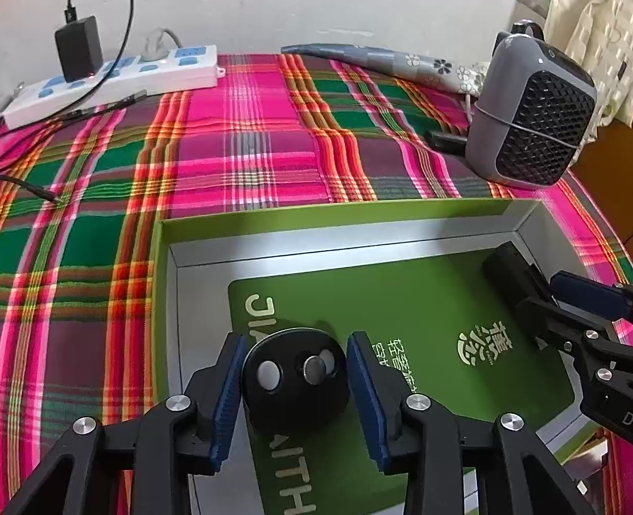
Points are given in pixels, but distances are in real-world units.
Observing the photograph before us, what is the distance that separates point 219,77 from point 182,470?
34.2 centimetres

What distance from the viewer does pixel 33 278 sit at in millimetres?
130

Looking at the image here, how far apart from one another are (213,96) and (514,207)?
26.8 centimetres

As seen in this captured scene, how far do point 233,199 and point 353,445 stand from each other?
0.481 ft

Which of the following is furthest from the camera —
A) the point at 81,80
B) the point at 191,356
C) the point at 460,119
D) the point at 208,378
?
the point at 460,119

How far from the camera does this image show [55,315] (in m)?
0.122

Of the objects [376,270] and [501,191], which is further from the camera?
[501,191]

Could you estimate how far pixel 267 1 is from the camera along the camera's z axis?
373 mm

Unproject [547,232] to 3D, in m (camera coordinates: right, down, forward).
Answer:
(0.163, -0.018, 0.183)

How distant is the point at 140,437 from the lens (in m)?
0.059

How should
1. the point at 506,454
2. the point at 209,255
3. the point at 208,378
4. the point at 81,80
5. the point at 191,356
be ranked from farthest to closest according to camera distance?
the point at 81,80, the point at 209,255, the point at 191,356, the point at 208,378, the point at 506,454

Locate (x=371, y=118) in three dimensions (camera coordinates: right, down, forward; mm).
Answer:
(53, -129, 276)

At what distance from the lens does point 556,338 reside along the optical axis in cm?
11.7

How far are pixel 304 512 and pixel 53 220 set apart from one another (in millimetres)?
214

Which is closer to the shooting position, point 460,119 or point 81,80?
point 81,80

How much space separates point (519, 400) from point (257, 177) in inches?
8.05

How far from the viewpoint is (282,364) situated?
0.107 meters

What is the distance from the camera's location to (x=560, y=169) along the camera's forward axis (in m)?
0.219

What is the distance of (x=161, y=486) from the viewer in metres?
0.046

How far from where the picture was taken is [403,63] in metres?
0.332

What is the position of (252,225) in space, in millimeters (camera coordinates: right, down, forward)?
(-28, -14, 140)

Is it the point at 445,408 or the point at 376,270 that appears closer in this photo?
the point at 445,408

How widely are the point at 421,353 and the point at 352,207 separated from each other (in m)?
0.077
